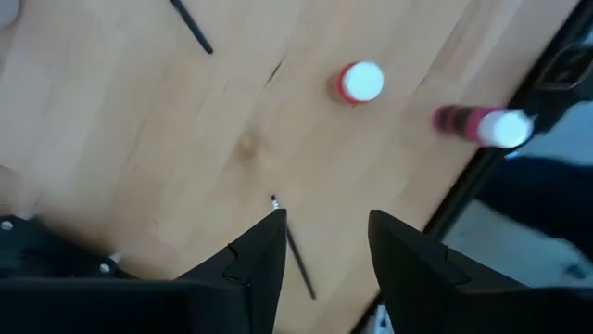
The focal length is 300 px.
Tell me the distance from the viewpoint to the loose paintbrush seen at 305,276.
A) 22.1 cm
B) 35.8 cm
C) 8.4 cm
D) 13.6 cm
B) 35.8 cm
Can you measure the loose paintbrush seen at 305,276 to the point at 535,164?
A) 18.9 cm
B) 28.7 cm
B) 28.7 cm
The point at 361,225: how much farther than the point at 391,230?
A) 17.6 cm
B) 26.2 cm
B) 26.2 cm
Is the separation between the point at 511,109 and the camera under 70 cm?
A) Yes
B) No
A) Yes
